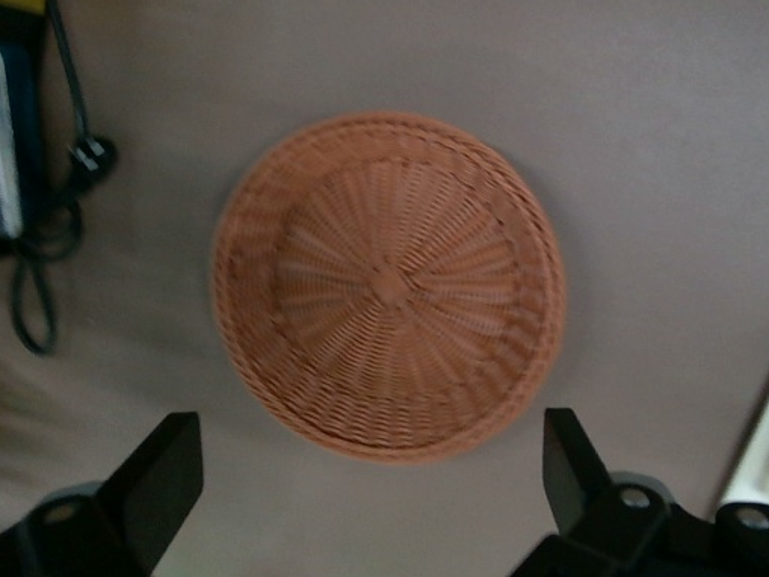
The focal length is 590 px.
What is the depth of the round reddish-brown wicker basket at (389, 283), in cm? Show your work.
Real size ≈ 29.2 cm
Opposite edges: (213, 287), (564, 287)
Size in the image = 564 − 213 = 351 px
Distance from the camera = focal length × real size ÷ size in the image = 590 × 29.2 ÷ 351 = 49.1 cm
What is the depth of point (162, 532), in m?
0.122
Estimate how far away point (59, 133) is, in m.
0.550
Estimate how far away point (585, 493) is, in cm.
11.4
